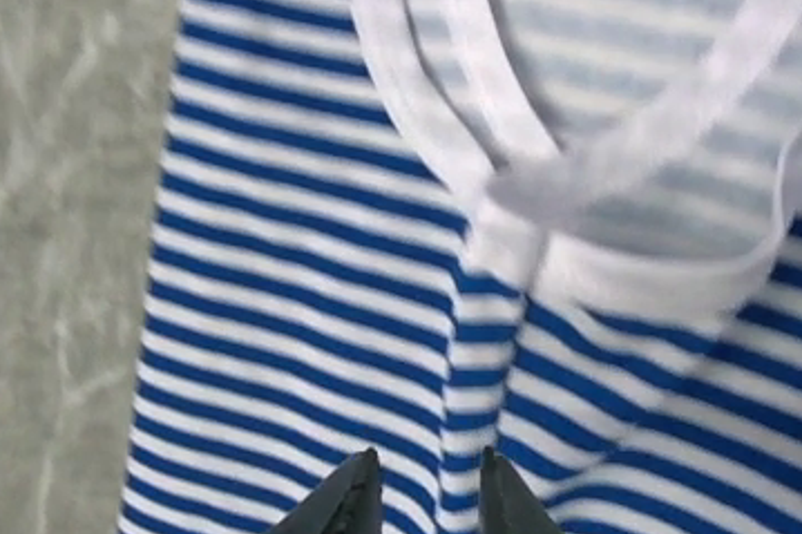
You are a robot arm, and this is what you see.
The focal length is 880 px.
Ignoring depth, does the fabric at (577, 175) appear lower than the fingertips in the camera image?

No

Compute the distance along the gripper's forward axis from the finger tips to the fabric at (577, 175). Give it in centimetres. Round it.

Roughly 8 cm

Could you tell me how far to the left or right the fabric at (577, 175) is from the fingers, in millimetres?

31 mm to the right

